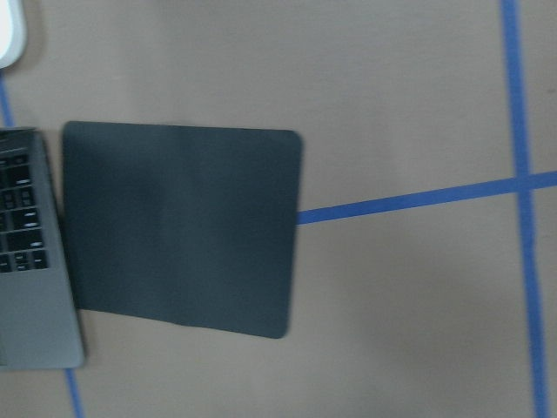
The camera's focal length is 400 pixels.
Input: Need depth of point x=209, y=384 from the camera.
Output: 348 mm.
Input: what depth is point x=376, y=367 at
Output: 313 mm.
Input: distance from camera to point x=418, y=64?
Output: 273 mm.
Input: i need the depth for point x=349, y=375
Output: 319 mm.
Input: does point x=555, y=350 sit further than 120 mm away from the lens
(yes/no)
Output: Yes.
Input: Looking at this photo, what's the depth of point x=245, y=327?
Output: 332 mm.
